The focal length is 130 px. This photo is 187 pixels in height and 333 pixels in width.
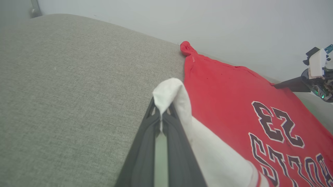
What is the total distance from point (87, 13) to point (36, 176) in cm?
67.0

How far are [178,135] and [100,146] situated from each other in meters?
0.10

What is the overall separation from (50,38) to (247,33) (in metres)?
0.65

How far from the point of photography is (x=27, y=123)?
0.413 feet

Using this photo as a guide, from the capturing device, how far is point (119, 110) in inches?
6.46

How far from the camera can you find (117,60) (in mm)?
237

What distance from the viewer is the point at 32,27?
0.833 ft

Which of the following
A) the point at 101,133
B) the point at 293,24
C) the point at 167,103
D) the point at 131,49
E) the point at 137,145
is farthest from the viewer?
the point at 293,24

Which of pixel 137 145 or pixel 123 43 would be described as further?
pixel 123 43

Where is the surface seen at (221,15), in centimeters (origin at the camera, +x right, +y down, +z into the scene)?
(22.1, -29.0, 49.8)

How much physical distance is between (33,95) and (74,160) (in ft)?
0.33

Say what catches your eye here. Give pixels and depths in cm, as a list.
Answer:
- pale wall (182, 20): 52.9 cm

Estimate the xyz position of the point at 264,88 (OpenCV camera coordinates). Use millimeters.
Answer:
(257, -1, 322)

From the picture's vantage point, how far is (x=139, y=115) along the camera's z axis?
6.59 inches

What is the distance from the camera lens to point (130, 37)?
33.5cm

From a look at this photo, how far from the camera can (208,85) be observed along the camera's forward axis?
259mm

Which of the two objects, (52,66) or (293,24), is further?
(293,24)

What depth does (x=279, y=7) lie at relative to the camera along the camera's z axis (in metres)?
0.45
